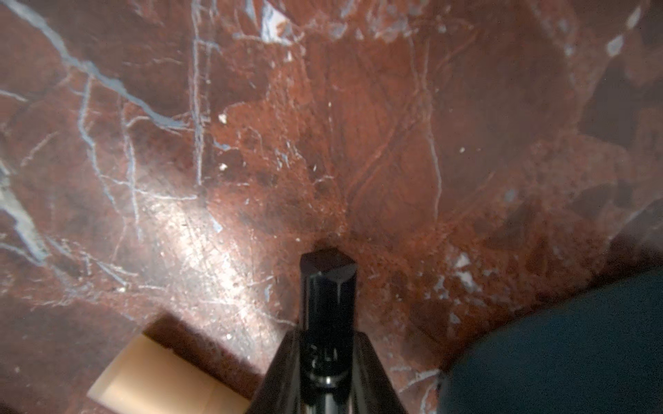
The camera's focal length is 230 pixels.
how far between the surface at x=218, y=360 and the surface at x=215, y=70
10.8 centimeters

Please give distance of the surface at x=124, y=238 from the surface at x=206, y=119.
5.3 centimeters

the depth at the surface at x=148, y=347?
9.0 centimeters

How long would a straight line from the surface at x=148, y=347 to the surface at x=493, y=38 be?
16.4 centimeters

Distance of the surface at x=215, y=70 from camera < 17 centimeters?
Yep

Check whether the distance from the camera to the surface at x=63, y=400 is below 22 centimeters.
Yep

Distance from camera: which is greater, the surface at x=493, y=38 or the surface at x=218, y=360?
The surface at x=218, y=360

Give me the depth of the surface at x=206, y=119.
8.1 centimeters

